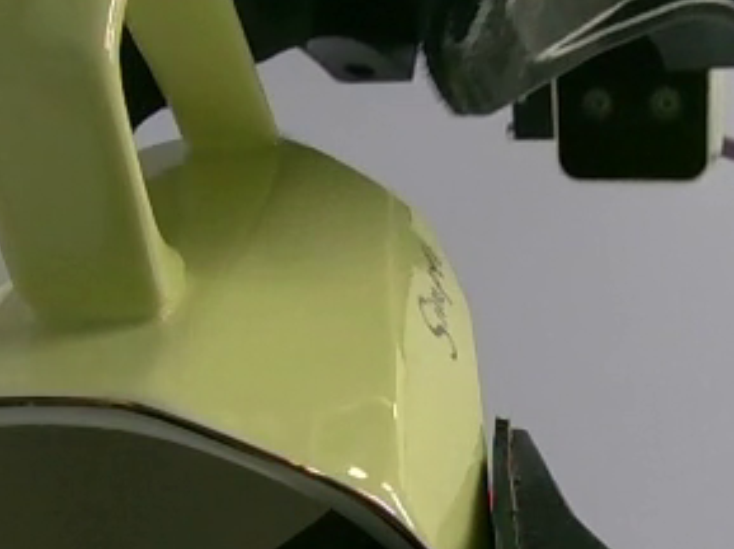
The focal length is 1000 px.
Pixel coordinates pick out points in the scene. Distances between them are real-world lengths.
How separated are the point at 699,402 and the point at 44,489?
1.982ft

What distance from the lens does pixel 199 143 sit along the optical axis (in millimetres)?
153

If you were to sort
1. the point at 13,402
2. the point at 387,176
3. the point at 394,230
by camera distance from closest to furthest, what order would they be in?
the point at 13,402
the point at 394,230
the point at 387,176

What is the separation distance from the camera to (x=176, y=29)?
133mm

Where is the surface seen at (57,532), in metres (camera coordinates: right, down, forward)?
(-0.042, 0.036, 0.141)

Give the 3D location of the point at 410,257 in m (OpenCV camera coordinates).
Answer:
(0.006, -0.002, 0.140)

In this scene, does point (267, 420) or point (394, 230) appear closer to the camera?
point (267, 420)

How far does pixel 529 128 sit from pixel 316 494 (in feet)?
0.65

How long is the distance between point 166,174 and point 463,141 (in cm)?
60.1

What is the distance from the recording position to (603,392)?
2.212 feet

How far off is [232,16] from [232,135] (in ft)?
0.07

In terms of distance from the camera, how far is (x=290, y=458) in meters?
0.09

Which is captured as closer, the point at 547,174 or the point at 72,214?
the point at 72,214

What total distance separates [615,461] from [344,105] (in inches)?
12.60

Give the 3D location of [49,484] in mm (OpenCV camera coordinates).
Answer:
(-42, 28, 139)

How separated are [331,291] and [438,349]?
16 millimetres

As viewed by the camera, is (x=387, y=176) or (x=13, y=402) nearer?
(x=13, y=402)

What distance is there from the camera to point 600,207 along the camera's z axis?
2.358 feet

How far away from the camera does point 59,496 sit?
5.54 inches

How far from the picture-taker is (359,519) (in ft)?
0.32

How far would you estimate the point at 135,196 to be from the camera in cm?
9.5

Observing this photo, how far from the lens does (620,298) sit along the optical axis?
696 mm

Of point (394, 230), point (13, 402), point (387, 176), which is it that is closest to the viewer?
point (13, 402)
